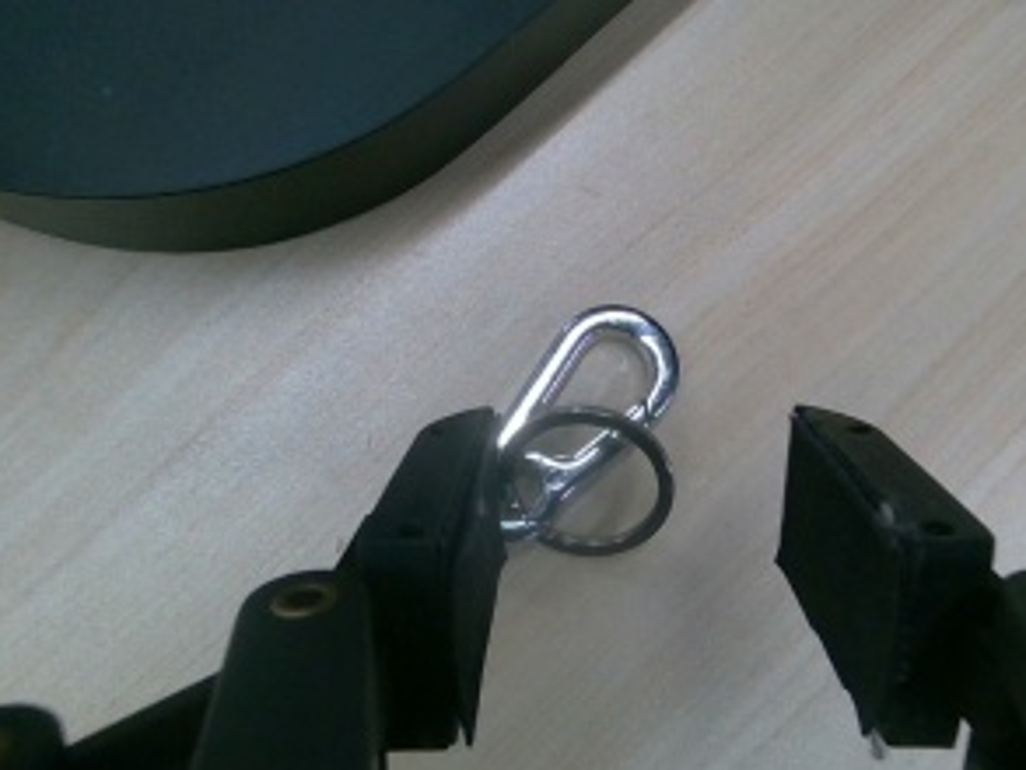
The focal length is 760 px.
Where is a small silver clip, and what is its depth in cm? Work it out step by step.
Location: (618, 323)
Edge pixels: (579, 552), (594, 311)
Size in pixels = sqrt((594 - 579)^2 + (552 - 311)^2) = 241 px
True size ≈ 4.4 cm
Distance = focal length * true size / size in pixels = 760 * 4.4 / 241 = 13.9 cm
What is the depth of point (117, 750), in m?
0.061
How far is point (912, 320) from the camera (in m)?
0.151
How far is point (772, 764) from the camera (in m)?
0.143
